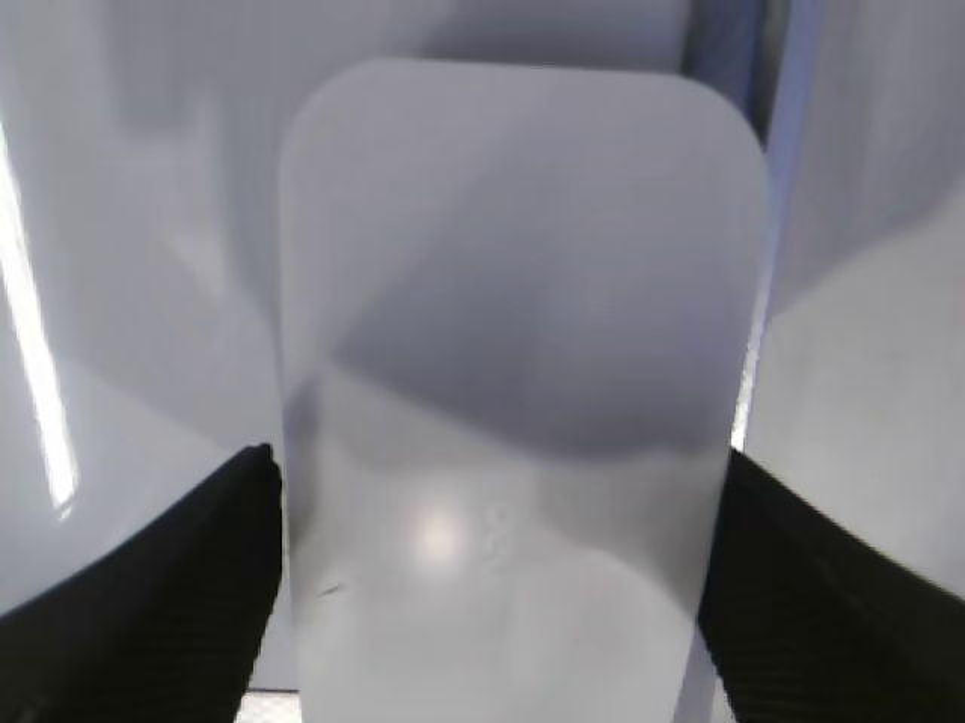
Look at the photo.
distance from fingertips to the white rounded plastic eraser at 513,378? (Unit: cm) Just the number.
3.1

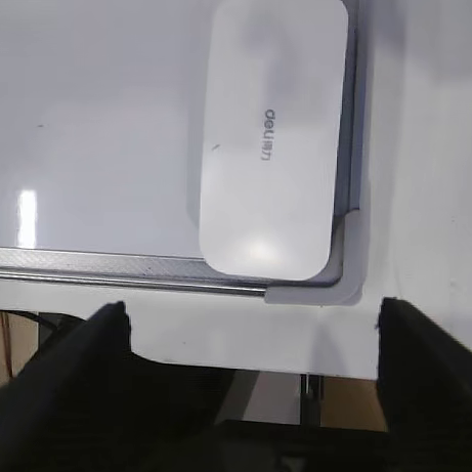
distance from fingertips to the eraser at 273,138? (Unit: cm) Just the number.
12.0

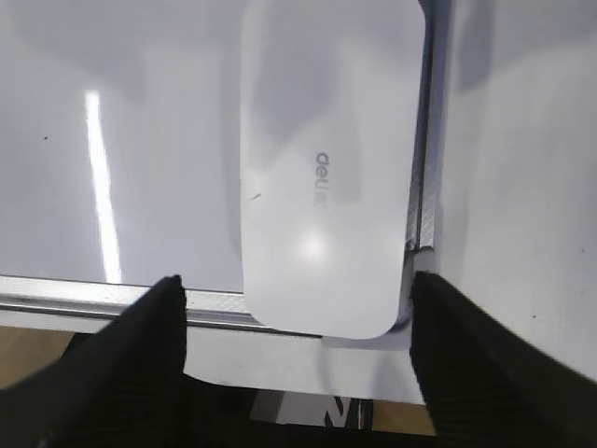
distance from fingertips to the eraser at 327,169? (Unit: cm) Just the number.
5.7

